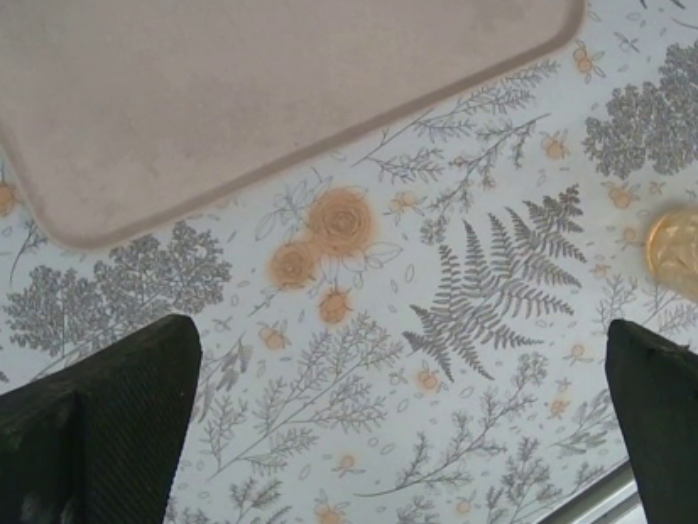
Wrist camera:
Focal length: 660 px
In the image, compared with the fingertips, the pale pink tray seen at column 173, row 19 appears higher.
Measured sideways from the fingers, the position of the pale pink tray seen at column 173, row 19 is 5.7 inches left.
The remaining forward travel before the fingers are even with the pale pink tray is 11.6 inches.
